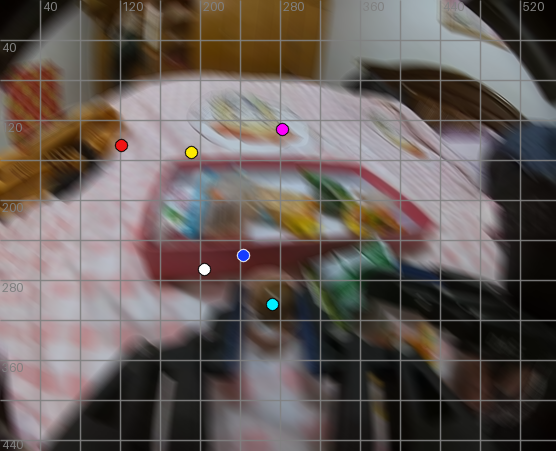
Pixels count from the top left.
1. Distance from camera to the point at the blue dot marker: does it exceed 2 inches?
yes
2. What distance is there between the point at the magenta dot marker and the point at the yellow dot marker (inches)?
I get 9.6 inches.
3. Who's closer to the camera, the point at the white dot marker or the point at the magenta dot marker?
That would be the point at the white dot marker.
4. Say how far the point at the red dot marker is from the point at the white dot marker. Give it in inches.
Roughly 14.6 inches in a straight line.
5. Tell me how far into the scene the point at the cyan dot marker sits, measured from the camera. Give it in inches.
I'd estimate 4.3 inches.
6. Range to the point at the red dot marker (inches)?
About 12.6 inches from the camera.
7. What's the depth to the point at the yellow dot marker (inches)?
Estimated at 12.5 inches.
